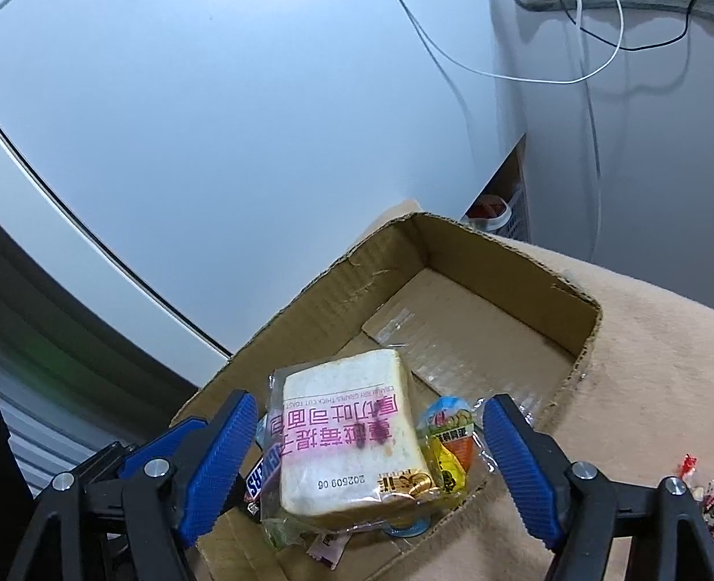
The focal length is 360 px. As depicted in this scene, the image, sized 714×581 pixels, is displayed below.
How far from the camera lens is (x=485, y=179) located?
1.731 ft

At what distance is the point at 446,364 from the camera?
233mm

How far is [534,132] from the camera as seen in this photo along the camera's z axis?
22.25 inches

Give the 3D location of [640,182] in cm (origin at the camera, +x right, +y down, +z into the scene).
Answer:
(49.7, -19.8, 45.8)

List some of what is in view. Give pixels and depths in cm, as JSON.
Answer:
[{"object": "cloth", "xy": [653, 378], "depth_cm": 16.1}]

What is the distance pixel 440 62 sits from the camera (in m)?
0.372

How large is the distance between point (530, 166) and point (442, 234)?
20.88 inches

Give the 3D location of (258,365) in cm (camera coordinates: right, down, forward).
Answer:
(-7.2, 5.4, 25.0)

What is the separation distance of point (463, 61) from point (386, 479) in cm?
49.3

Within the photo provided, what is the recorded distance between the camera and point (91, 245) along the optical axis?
0.195m

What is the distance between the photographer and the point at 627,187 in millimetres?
486

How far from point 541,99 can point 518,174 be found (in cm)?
18.9

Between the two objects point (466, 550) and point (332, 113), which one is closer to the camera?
point (466, 550)

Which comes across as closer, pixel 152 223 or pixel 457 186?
pixel 152 223

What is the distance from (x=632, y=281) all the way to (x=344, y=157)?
278mm

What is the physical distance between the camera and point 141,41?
0.554ft

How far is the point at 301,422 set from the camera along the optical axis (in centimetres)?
19.4

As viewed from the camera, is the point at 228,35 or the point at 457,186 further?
the point at 457,186
